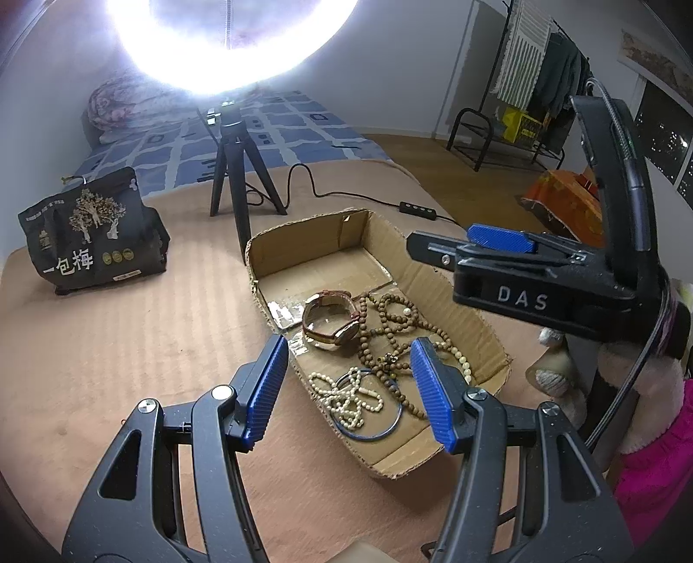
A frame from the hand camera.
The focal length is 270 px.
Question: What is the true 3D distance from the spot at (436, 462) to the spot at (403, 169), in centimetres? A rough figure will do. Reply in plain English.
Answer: Straight-line distance, the spot at (436, 462) to the spot at (403, 169): 57 centimeters.

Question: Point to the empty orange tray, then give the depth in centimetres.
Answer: I don't see the empty orange tray anywhere in the frame.

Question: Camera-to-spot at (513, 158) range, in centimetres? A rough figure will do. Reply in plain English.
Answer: Along the camera's viewing axis, the spot at (513, 158) is 202 centimeters out.

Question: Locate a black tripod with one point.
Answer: (234, 173)

